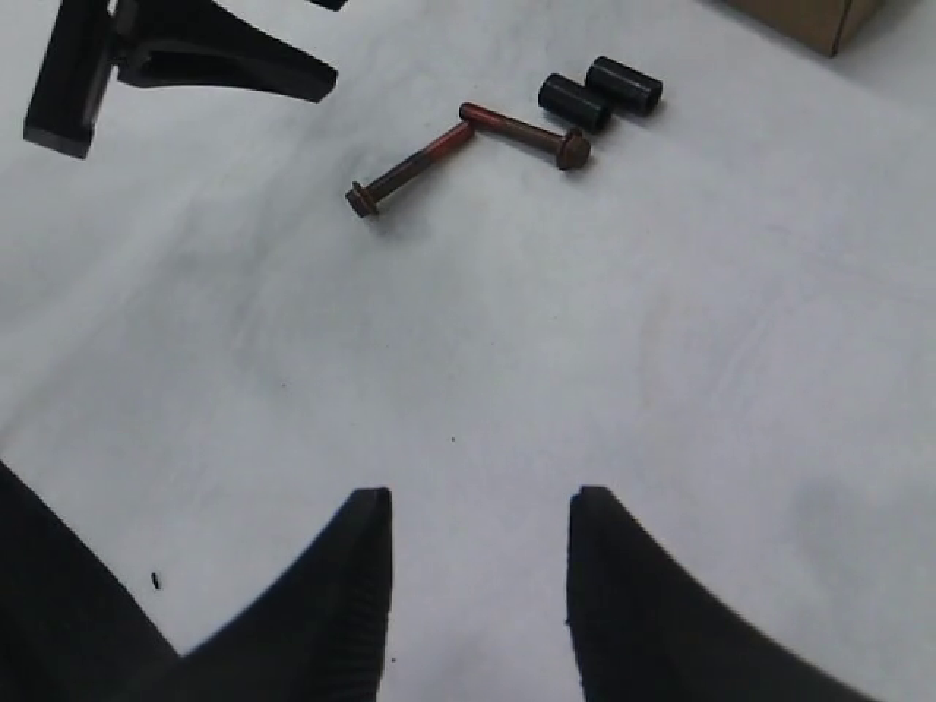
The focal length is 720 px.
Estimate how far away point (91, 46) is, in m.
0.22
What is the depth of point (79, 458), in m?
0.37
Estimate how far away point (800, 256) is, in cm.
30.6
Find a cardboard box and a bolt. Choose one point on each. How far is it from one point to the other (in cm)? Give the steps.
Cardboard box: at (824, 25), depth ≈ 31.9 cm
Bolt: at (361, 198), depth ≈ 35.6 cm
Gap in the image plane ≈ 22.1 cm
Depth gap = 35.6 - 31.9 = 3.7 cm
Straight-line distance = sqrt(gap in the image plane^2 + depth gap^2) = sqrt(22.1^2 + 3.7^2) = 22.4 cm
